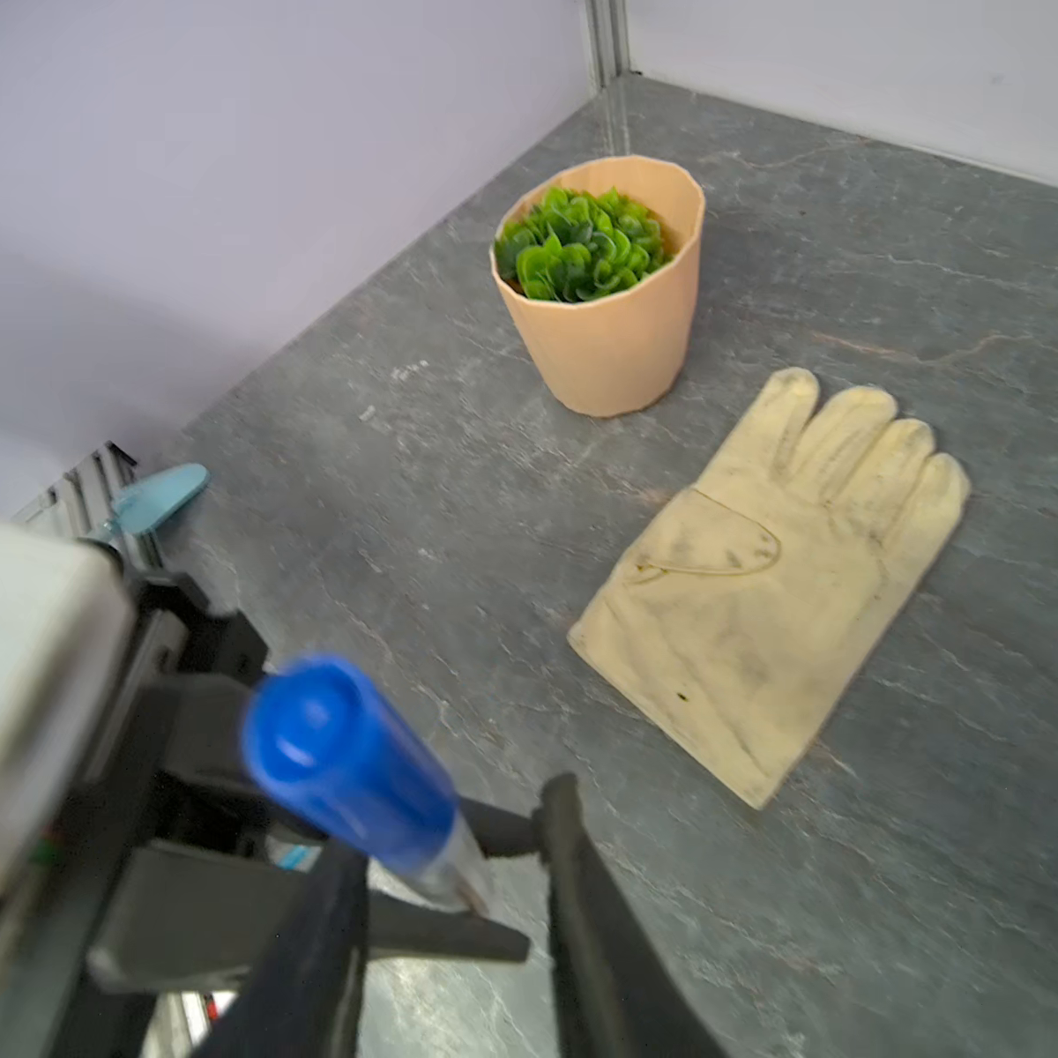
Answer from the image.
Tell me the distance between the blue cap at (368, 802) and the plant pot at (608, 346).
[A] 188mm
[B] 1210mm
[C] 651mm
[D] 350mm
[D]
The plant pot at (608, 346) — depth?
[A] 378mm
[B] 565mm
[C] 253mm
[A]
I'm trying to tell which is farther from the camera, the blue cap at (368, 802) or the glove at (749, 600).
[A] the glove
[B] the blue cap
[A]
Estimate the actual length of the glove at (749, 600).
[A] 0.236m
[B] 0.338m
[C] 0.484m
[A]
